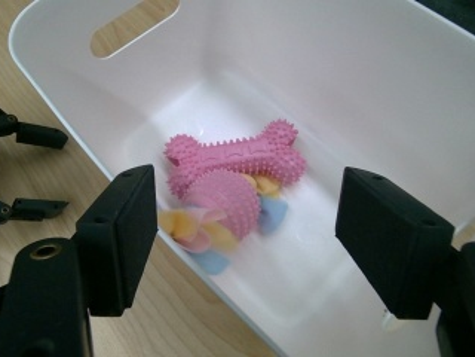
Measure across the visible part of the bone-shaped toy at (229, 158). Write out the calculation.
True size ≈ 10.4 cm
Endpoints: (173, 165), (296, 150)
Apparent size = √((296 - 173)² + (165 - 150)²) = 124 px
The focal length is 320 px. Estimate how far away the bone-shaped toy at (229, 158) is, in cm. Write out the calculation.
Depth = focal length · true size / apparent size = 320 · 10.4 / 124 = 26.8 cm
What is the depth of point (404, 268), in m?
0.071
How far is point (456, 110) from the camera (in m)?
0.191
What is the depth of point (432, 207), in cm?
22.4
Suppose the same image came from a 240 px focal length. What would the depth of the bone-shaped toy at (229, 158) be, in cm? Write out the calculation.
Depth = focal length · true size / apparent size = 240 · 10.4 / 124 = 20.1 cm
